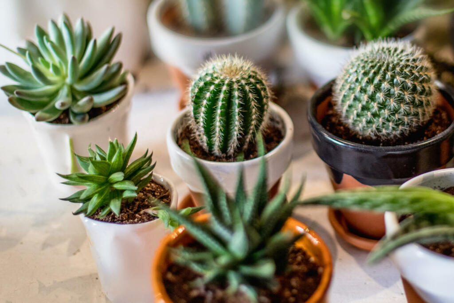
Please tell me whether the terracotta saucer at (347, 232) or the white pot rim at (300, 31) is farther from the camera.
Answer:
white pot rim
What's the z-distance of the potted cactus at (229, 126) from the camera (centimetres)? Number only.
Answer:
42.1
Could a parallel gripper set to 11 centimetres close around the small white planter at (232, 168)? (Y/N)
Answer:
Y.
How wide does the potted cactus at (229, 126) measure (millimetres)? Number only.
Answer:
90
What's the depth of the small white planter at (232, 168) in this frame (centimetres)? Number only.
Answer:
41.4
